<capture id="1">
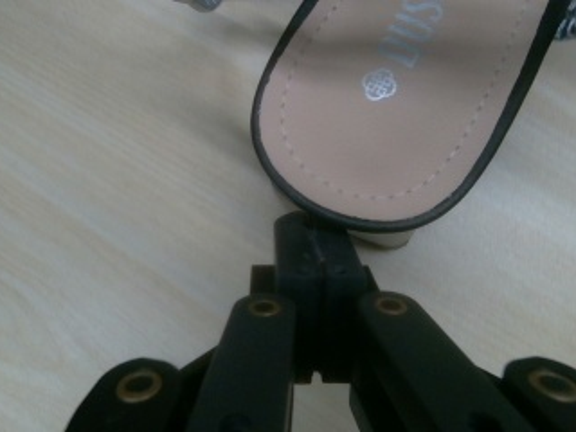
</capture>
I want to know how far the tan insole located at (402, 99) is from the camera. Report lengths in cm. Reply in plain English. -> The tan insole located at (402, 99) is at a depth of 9.8 centimeters.
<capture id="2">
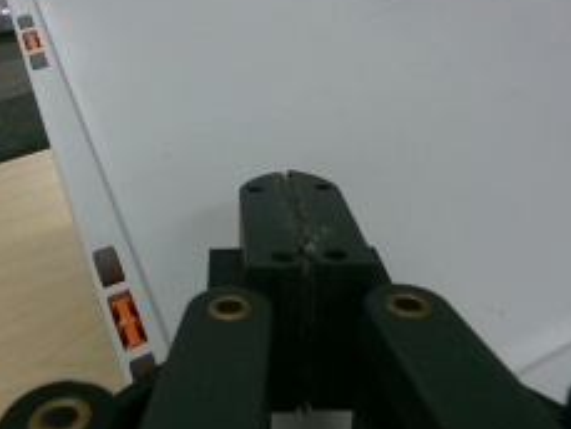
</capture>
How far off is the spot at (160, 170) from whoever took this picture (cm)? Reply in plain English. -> The distance between the lens and the spot at (160, 170) is 13.0 centimeters.
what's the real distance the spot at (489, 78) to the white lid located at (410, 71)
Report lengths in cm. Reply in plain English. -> Going straight from the spot at (489, 78) to the white lid located at (410, 71) covers 2.1 centimeters.
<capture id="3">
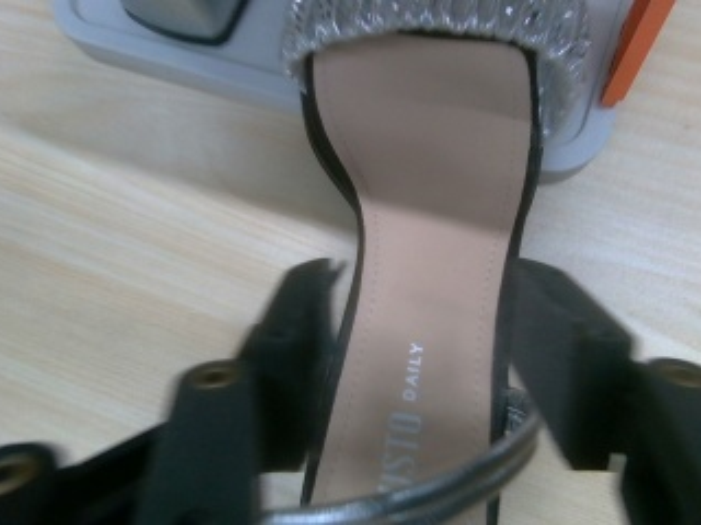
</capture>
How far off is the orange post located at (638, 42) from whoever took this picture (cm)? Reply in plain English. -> The camera is separated from the orange post located at (638, 42) by 14.8 centimeters.
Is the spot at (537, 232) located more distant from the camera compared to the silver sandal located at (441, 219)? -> Yes
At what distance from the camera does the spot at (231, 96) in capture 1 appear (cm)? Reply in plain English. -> The z-distance from the camera to the spot at (231, 96) in capture 1 is 14.3 centimeters.
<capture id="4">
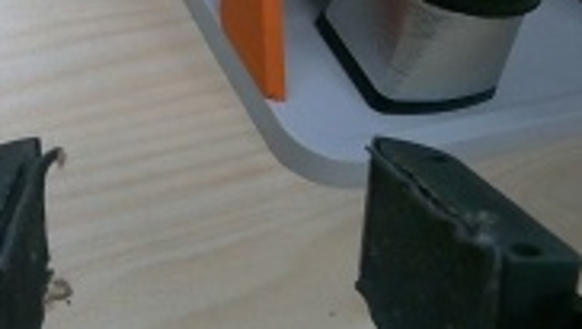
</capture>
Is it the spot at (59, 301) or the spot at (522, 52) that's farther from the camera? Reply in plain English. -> Of the spot at (59, 301) and the spot at (522, 52), the more remote from the camera is the spot at (522, 52).
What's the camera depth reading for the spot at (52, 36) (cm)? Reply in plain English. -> In camera coordinates, the spot at (52, 36) has a depth of 23.4 centimeters.
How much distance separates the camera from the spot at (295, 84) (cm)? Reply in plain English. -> The spot at (295, 84) appears at a camera distance of 23.7 centimeters.
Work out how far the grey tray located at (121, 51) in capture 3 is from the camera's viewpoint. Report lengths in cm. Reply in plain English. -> Relative to the camera, the grey tray located at (121, 51) in capture 3 sits at a depth of 20.6 centimeters.
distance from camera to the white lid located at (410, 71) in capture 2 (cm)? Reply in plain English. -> As far as I can tell, the white lid located at (410, 71) in capture 2 is 15.5 centimeters from the camera.
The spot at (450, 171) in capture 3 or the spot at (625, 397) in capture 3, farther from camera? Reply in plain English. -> Between the spot at (625, 397) in capture 3 and the spot at (450, 171) in capture 3, the one that lies farther from the camera is the spot at (450, 171) in capture 3.
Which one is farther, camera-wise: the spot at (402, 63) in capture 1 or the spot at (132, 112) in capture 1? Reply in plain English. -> Of the spot at (402, 63) in capture 1 and the spot at (132, 112) in capture 1, the one with the larger depth is the spot at (132, 112) in capture 1.
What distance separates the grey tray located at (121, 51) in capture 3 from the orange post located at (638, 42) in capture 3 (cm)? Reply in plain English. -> Measured point to point, the grey tray located at (121, 51) in capture 3 and the orange post located at (638, 42) in capture 3 are 19.9 centimeters apart.
